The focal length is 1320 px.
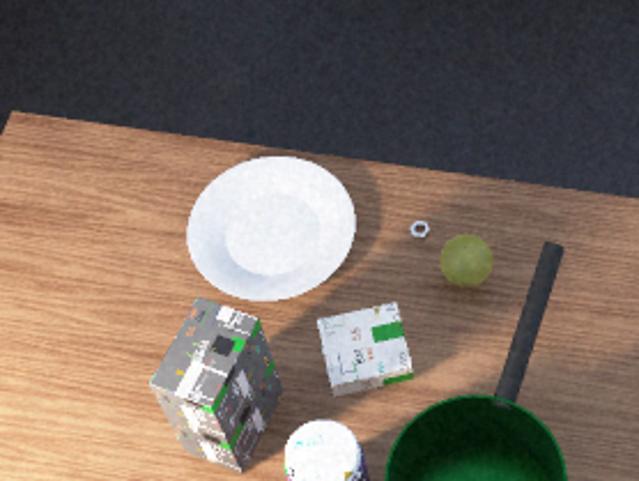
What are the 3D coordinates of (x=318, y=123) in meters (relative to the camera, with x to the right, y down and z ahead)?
(-0.002, -0.206, 2.329)

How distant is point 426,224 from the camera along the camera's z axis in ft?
4.770

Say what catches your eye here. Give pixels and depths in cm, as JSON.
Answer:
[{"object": "box", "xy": [364, 348], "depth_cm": 136.5}, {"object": "ball", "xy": [465, 261], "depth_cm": 137.6}, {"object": "plate", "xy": [270, 228], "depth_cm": 148.1}, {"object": "jar", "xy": [327, 475], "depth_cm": 120.6}]

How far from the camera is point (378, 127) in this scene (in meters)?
2.310

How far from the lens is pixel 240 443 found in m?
1.303

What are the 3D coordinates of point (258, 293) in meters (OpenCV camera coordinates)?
(-0.065, 0.057, 1.427)

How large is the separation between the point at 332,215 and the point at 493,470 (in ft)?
1.138

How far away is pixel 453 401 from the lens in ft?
4.114

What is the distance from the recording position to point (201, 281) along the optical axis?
1461mm

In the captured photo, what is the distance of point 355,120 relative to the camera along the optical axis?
232.3 cm

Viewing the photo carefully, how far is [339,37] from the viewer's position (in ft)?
7.943

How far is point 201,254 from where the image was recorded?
4.790 feet

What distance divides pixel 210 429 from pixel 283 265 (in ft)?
0.848
